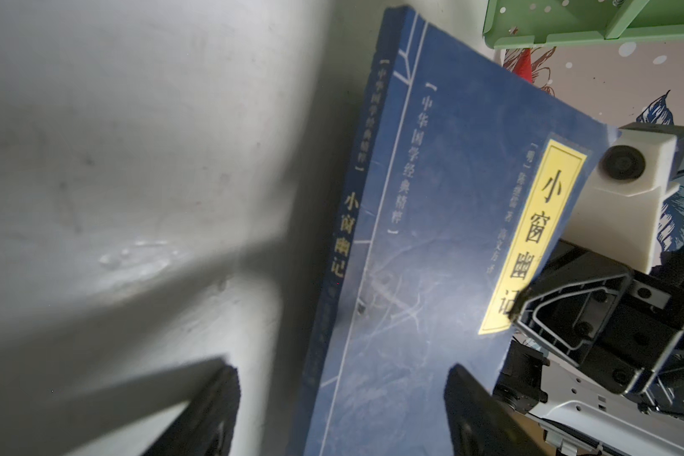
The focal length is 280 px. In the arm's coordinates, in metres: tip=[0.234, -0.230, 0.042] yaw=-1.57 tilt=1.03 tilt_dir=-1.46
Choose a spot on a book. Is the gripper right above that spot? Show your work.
Book: pixel (475, 156)
Going straight down, the gripper lands at: (324, 373)
Offset right in the image ≈ 0.059 m
Offset up in the image ≈ 0.062 m
Image right, in the arm's axes = (cos(yaw), sin(yaw)) = (cos(-1.57), sin(-1.57)) = (0.001, -1.000)
Image up, in the arm's axes = (-sin(yaw), cos(yaw)) = (1.000, 0.001)
Move = offset right * image right + offset up * image up = 0.059 * (0.001, -1.000) + 0.062 * (1.000, 0.001) = (0.062, -0.059) m
Goal = tip + move = (0.234, -0.230) + (0.062, -0.059) = (0.296, -0.289) m
Distance to move = sqrt(0.062^2 + (-0.059)^2) = 0.086 m
Lined up (within 0.02 m)? 0.086 >= 0.02, so no
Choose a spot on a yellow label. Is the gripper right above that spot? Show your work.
Yellow label: pixel (562, 160)
Going straight down, the gripper lands at: (324, 373)
Offset right in the image ≈ 0.115 m
Offset up in the image ≈ 0.055 m
Image right, in the arm's axes = (cos(yaw), sin(yaw)) = (cos(-1.57), sin(-1.57)) = (0.001, -1.000)
Image up, in the arm's axes = (-sin(yaw), cos(yaw)) = (1.000, 0.001)
Move = offset right * image right + offset up * image up = 0.115 * (0.001, -1.000) + 0.055 * (1.000, 0.001) = (0.055, -0.115) m
Goal = tip + move = (0.234, -0.230) + (0.055, -0.115) = (0.289, -0.345) m
Distance to move = sqrt(0.055^2 + (-0.115)^2) = 0.127 m
Lined up (within 0.02 m)? 0.127 >= 0.02, so no
